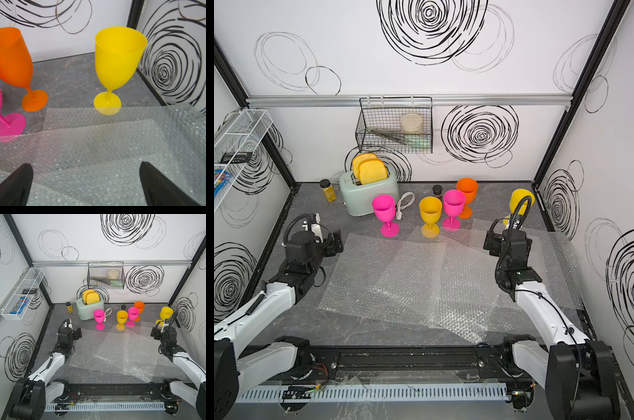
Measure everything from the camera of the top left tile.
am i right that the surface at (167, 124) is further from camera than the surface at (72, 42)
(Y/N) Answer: N.
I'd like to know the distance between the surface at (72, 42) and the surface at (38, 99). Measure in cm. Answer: 25.9
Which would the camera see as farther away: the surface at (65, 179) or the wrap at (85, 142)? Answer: wrap at (85, 142)
